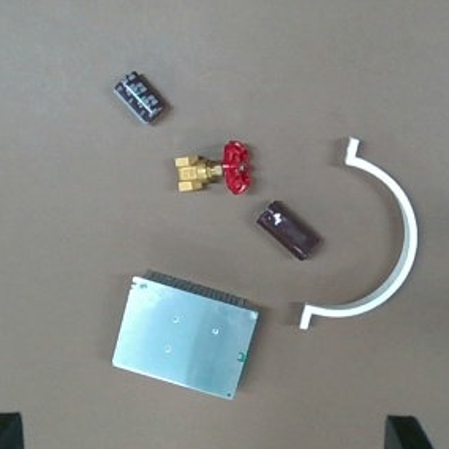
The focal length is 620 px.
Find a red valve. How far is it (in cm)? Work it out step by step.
Location: (234, 154)
Endpoints: (236, 141), (236, 193)
Size in the image = 193 - 141 = 52 px
Real size: about 5.0 cm
Distance = focal length * real size / size in the image = 620 * 5.0 / 52 = 59.6 cm
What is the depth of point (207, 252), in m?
0.642
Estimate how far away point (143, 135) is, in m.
0.628
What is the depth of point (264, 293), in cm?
64.4
